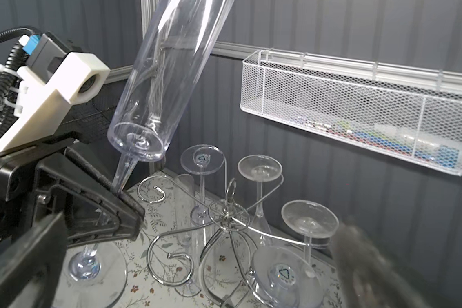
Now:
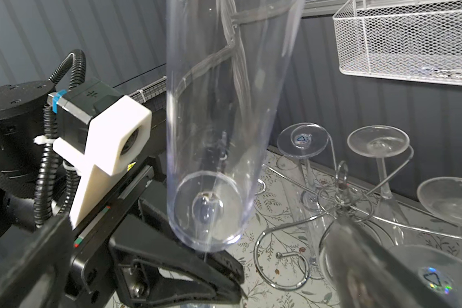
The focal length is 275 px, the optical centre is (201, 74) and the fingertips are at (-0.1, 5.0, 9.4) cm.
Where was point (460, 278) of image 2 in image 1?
[301, 272]
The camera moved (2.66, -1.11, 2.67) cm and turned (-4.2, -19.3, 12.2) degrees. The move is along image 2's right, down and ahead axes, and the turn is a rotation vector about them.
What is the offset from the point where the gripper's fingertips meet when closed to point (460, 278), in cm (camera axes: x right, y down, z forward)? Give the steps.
In image 1: (301, 272)
Lens distortion: small, but non-square pixels can throw off triangulation
Depth ≈ 21.3 cm
Right of the camera ≈ 20.3 cm
Down from the camera ≈ 14.9 cm
From the fingertips = (right, down, depth) - fingertips = (20.3, 14.9, 21.3) - (-0.1, 5.0, 9.4) = (20.4, 9.9, 11.9) cm
Would the fingertips close on that exact spot? no
